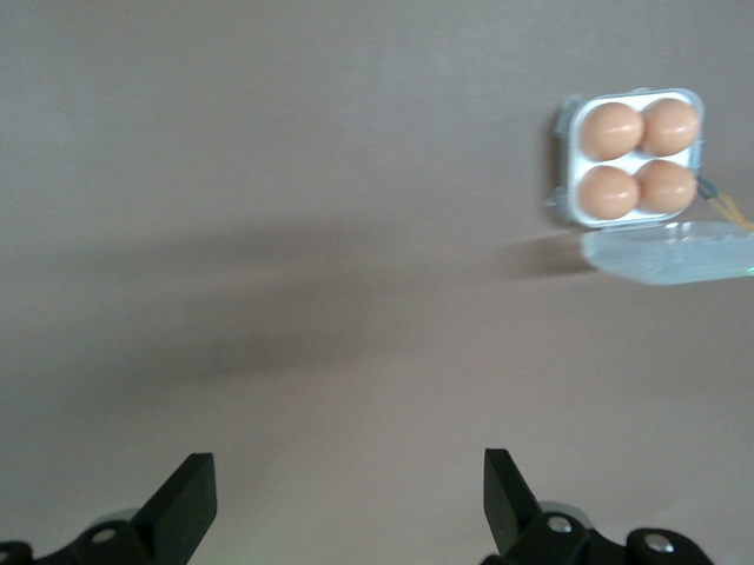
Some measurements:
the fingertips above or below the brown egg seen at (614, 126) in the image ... Below
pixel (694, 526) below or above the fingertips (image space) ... Below
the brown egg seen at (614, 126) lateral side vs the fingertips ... Right
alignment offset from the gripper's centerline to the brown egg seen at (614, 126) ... 18.0 cm right, 16.4 cm up
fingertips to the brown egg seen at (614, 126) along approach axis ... 18.0 cm
